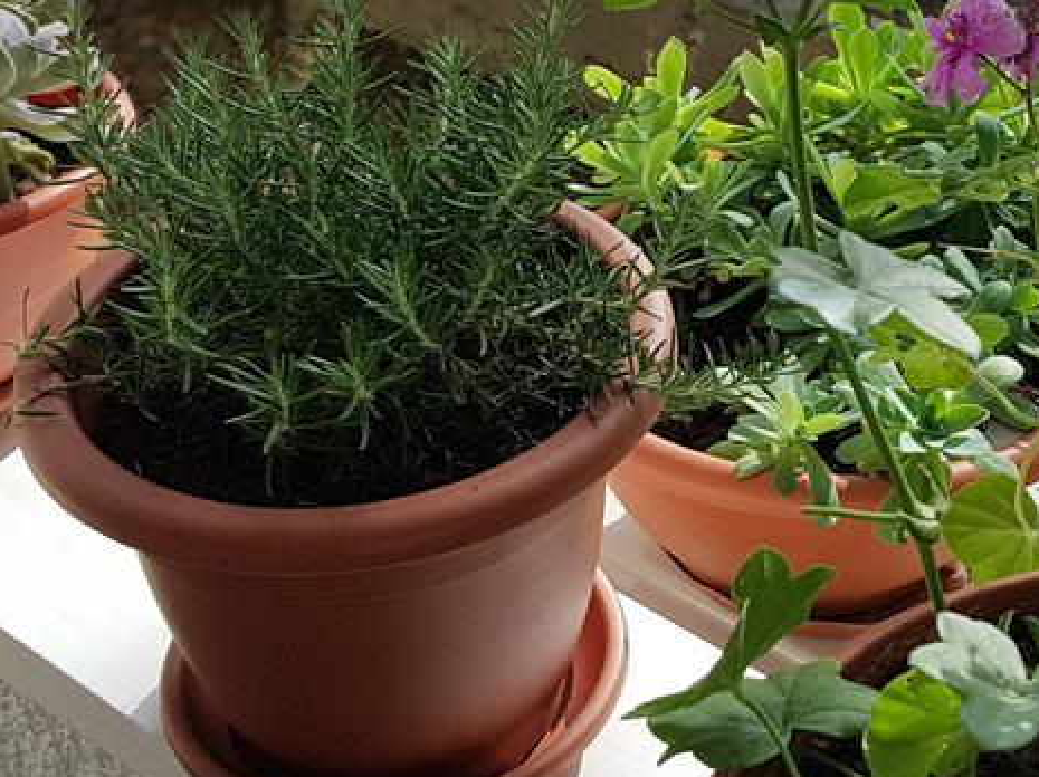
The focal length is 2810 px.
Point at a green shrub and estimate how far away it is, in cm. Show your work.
Position in the image: (347, 266)
Edges: (101, 391), (582, 112)
Size in the image = sqrt((582 - 101)**2 + (391 - 112)**2) = 556 px
Actual size ~ 21.8 cm
Distance from the camera = focal length * actual size / size in the image = 2810 * 21.8 / 556 = 110.2 cm
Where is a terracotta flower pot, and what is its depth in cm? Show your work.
Position in the image: (367, 586)
Edges: (59, 501), (591, 592)
Size in the image = sqrt((591 - 59)**2 + (592 - 501)**2) = 540 px
Actual size ~ 20.9 cm
Distance from the camera = focal length * actual size / size in the image = 2810 * 20.9 / 540 = 108.8 cm
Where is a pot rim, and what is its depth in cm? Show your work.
Position in the image: (336, 523)
Edges: (50, 490), (655, 420)
Size in the image = sqrt((655 - 50)**2 + (490 - 420)**2) = 609 px
Actual size ~ 22.5 cm
Distance from the camera = focal length * actual size / size in the image = 2810 * 22.5 / 609 = 103.8 cm
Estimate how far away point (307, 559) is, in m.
1.03
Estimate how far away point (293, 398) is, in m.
1.04
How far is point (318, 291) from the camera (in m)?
1.09
